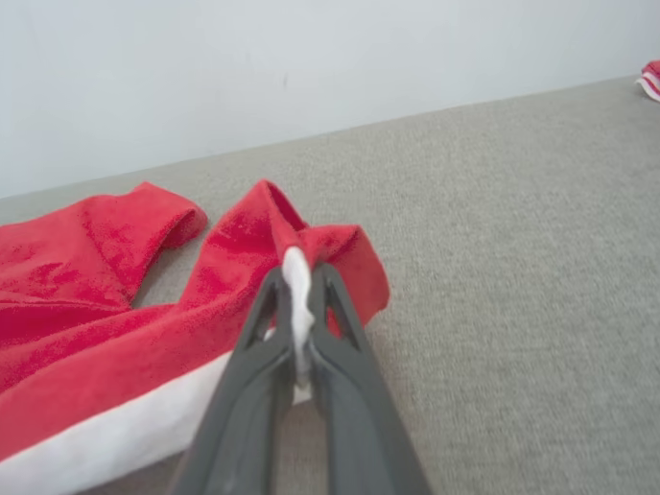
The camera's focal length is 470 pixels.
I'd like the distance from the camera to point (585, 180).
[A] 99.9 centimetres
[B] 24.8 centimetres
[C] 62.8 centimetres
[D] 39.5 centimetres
B
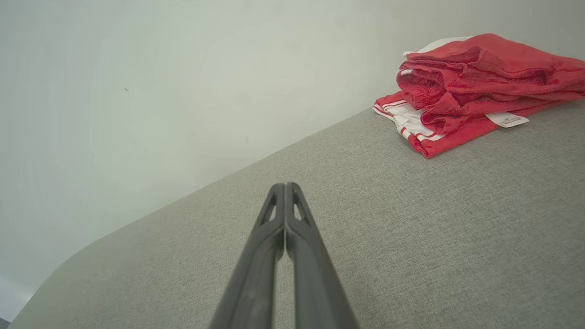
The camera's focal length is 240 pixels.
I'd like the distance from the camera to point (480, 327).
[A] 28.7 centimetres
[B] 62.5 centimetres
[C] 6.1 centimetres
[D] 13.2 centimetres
D
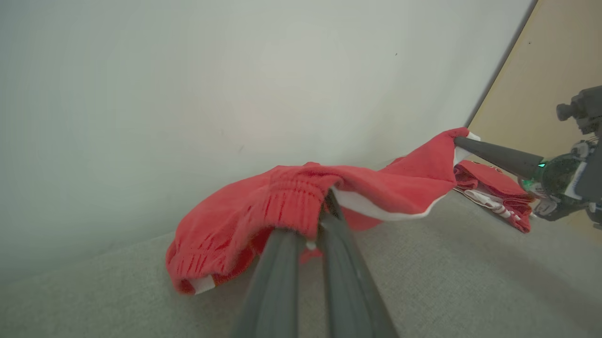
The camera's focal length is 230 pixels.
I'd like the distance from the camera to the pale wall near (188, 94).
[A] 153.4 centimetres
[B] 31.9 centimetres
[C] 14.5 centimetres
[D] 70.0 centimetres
B
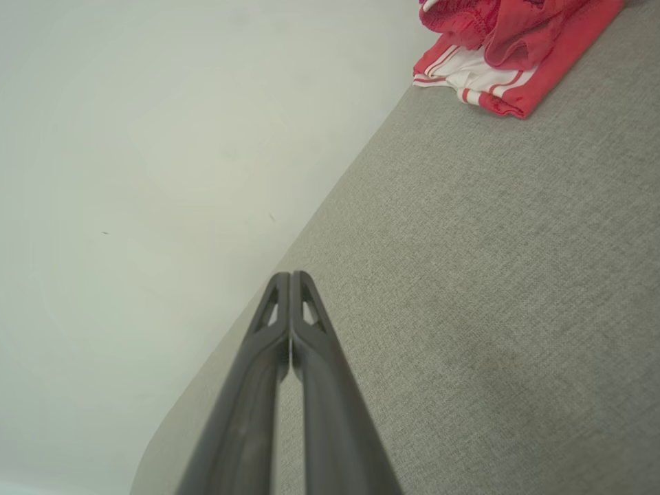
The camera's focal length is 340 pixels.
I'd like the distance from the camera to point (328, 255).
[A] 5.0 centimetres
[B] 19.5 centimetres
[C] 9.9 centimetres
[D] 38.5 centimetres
D
